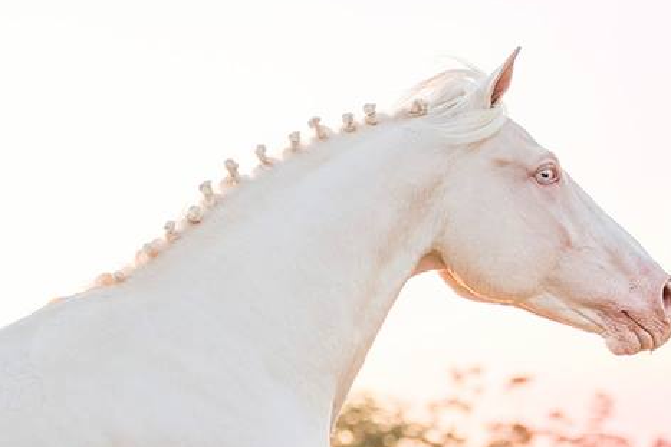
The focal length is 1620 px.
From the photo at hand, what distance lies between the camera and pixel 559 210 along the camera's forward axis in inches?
227

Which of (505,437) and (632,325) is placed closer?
(632,325)

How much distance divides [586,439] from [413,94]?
18215 millimetres

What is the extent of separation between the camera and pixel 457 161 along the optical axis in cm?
563

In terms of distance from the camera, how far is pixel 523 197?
18.6 ft

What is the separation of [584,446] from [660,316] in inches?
704

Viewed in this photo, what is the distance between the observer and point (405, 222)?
5528 millimetres

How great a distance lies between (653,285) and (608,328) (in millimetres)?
225

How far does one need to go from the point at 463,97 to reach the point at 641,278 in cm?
93

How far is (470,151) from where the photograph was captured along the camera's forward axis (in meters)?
5.67

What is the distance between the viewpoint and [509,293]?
568cm

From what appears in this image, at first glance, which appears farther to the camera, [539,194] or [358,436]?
[358,436]

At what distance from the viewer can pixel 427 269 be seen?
576 cm

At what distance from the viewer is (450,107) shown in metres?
5.77

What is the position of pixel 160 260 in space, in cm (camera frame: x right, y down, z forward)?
(-56, 12, 514)

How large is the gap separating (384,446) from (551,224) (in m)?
23.4

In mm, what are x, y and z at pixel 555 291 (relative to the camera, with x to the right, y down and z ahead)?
(784, 241, 5778)

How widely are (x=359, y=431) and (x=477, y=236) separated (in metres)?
23.6

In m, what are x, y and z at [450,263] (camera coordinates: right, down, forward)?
(0.40, 0.14, 5.63)

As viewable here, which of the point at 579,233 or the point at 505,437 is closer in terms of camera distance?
the point at 579,233

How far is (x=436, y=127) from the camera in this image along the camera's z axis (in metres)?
5.67
